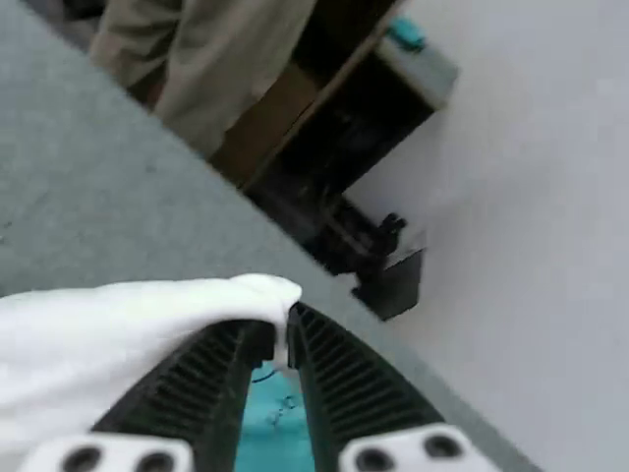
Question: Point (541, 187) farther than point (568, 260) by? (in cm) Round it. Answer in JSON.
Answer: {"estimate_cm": 21}

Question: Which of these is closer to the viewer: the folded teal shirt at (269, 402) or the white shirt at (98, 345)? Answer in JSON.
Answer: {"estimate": "white shirt"}

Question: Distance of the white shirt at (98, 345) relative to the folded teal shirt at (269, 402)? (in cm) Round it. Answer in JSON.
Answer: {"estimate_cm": 30}

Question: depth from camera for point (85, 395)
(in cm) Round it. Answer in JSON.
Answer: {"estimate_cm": 12}

